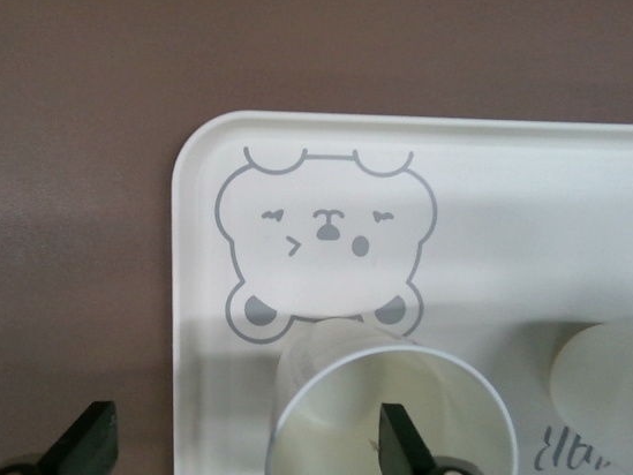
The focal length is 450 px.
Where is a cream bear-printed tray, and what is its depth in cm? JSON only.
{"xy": [481, 239], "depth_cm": 21.4}
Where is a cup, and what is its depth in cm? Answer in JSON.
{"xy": [322, 371], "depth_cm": 13.4}
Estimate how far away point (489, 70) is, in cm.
21.0
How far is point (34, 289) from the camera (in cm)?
20.3
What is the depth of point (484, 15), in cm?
20.7
